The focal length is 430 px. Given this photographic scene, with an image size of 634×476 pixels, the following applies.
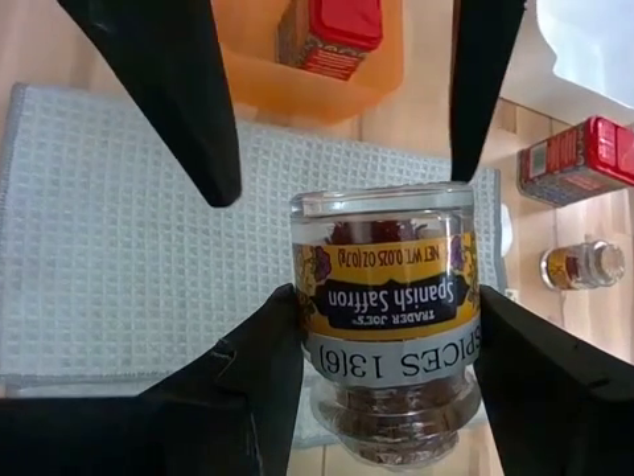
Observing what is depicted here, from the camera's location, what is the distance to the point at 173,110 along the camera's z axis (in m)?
0.094

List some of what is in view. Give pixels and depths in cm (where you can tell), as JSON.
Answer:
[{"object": "clear saffron jar", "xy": [386, 314]}, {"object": "red tin", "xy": [585, 158], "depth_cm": 32.2}]

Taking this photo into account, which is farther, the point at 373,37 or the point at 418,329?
the point at 373,37

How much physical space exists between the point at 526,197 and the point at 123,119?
1.112ft

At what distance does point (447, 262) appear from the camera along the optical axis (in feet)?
0.269

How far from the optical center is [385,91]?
0.911 feet

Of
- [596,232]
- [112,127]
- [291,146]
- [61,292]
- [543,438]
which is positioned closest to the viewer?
[543,438]

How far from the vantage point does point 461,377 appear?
8.6 cm

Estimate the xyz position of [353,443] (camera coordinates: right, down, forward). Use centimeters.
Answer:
(0.8, 4.3, 8.9)

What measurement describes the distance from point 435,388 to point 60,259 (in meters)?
0.240

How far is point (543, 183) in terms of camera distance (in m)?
0.367

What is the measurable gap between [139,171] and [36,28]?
10.7cm

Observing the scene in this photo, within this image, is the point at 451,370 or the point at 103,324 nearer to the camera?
the point at 451,370

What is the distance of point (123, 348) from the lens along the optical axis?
10.13 inches

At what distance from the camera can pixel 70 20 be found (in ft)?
0.930

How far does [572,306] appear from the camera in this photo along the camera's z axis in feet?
1.266

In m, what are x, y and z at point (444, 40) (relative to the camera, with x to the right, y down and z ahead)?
(0.119, -0.185, 0.391)

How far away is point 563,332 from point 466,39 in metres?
0.057
